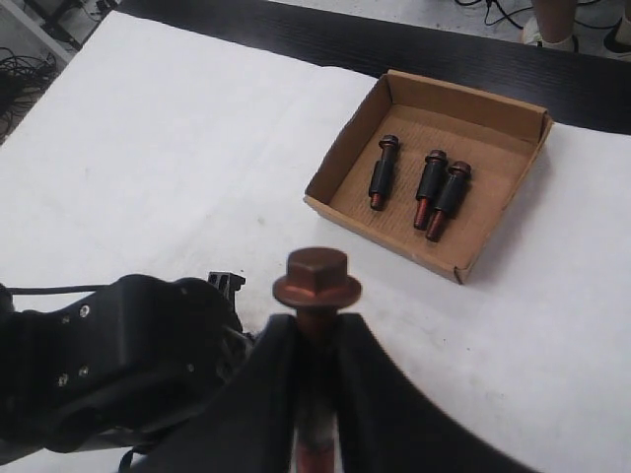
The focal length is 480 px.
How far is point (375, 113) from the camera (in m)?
0.474
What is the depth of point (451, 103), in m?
0.445
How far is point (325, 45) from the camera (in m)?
0.567
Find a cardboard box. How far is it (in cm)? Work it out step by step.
Position in the image: (479, 202)
Edges: (380, 245), (469, 89)
Span in pixels = sqrt((469 - 380)^2 + (245 - 89)^2) = 180 px
True span: about 15.7 cm
Depth = focal length * true span / span in pixels = 480 * 15.7 / 180 = 41.9 cm
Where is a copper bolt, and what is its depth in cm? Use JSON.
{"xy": [315, 282], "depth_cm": 10.3}
